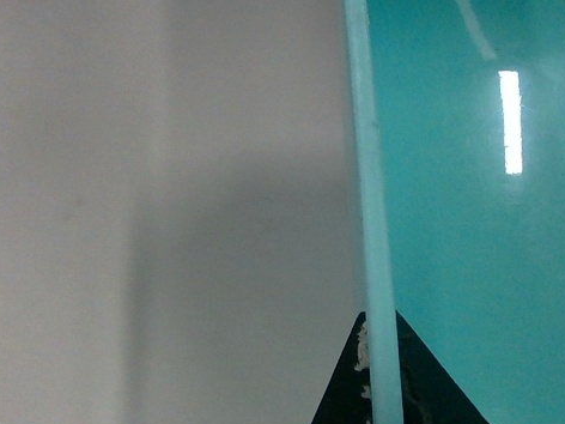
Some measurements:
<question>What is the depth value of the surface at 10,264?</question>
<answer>10.3 in.</answer>
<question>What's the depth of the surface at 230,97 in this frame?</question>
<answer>12.2 in.</answer>
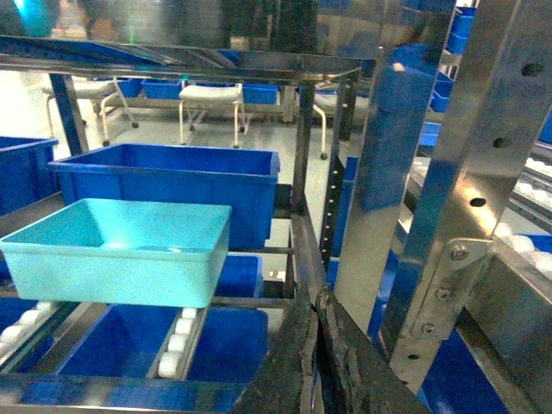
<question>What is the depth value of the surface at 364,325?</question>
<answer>11.9 in.</answer>
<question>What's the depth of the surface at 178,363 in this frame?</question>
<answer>17.6 in.</answer>
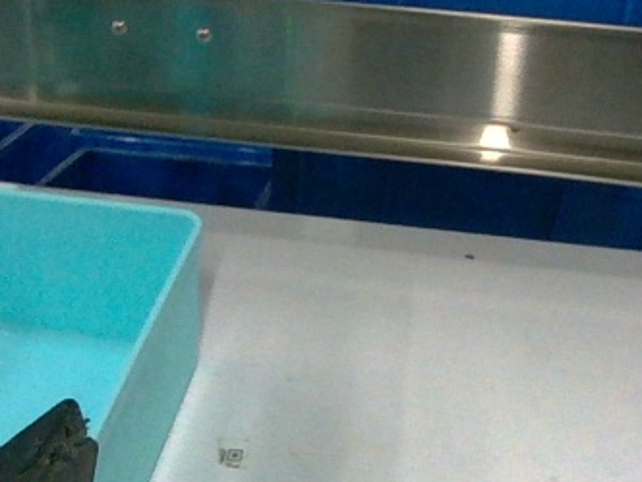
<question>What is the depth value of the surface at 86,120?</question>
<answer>21.4 in.</answer>
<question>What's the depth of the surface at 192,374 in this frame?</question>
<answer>18.0 in.</answer>
